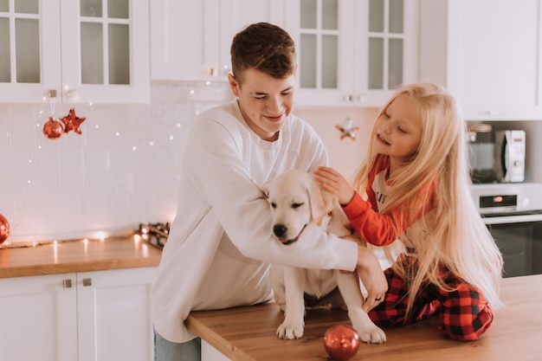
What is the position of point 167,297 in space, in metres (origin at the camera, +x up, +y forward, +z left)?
(-0.28, 1.63, 0.25)

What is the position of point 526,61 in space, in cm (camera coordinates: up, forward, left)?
(63, 367, -136)

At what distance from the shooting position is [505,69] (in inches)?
142

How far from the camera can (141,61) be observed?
2.97 m

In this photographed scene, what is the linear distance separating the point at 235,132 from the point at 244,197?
20cm

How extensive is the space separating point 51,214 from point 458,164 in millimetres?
2216

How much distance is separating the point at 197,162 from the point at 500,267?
0.78m

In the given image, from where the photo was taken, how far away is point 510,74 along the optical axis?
3.64 m

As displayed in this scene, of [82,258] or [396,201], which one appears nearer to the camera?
[396,201]

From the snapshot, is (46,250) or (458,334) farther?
(46,250)

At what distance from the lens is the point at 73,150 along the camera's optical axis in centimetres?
324

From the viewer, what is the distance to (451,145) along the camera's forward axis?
1561 mm

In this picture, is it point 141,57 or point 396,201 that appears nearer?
point 396,201

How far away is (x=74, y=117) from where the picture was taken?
3.02 meters

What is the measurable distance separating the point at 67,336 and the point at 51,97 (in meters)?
0.97

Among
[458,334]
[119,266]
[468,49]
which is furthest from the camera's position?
[468,49]

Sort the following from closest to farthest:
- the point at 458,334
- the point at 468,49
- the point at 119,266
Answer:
1. the point at 458,334
2. the point at 119,266
3. the point at 468,49

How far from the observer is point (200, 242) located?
61.9 inches

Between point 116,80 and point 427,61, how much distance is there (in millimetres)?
1582

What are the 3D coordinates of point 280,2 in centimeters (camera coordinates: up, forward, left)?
(83, 320, -4)

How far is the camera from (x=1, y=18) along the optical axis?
2846 mm

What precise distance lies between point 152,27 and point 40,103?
23.2 inches

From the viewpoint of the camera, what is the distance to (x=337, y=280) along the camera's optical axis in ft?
4.91
